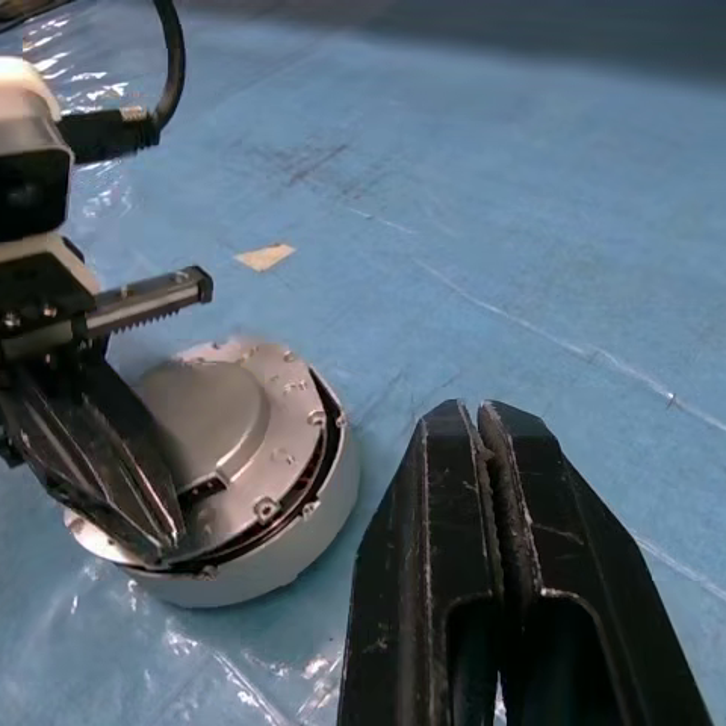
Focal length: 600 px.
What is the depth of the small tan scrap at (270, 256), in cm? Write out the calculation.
True span ~ 3.1 cm
Endpoints: (244, 264), (295, 250)
Span in the image = sqrt((295 - 244)**2 + (264 - 250)**2) = 53 px
Depth = focal length * true span / span in the image = 600 * 3.1 / 53 = 35.1 cm
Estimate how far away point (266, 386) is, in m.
0.212
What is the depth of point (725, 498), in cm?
19.6
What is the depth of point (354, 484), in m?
0.210
